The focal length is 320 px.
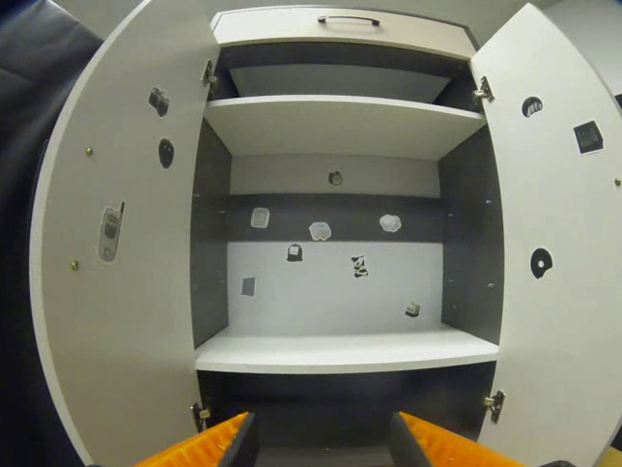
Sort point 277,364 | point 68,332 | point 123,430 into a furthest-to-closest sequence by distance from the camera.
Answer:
point 277,364, point 123,430, point 68,332

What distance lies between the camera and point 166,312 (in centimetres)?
31.4

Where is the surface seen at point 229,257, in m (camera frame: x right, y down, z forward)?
(-0.180, 0.057, 0.663)

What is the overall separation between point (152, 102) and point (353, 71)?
47.2cm

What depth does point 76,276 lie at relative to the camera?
0.171 meters

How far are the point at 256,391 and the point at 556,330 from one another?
23.01 inches

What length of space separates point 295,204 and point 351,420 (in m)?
0.525

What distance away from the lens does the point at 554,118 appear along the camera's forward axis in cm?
26.9

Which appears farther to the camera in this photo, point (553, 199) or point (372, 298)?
point (372, 298)

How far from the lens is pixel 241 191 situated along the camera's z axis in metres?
0.685

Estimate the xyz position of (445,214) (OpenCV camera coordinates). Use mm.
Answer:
(308, -60, 666)

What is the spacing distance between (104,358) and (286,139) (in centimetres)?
55.8

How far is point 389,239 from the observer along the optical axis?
68.1 cm

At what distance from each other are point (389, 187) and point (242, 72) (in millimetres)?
448

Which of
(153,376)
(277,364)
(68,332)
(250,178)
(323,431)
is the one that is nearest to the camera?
(68,332)

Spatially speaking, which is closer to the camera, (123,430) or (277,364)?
(123,430)

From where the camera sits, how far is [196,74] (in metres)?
0.382

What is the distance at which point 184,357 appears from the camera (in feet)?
1.143

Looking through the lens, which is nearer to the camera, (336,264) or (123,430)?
(123,430)

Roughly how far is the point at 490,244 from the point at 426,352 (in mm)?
236

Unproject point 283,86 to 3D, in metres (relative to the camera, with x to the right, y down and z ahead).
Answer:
(-0.066, -0.400, 0.659)

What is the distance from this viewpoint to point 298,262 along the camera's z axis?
667 millimetres

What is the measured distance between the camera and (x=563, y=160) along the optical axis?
0.267 m
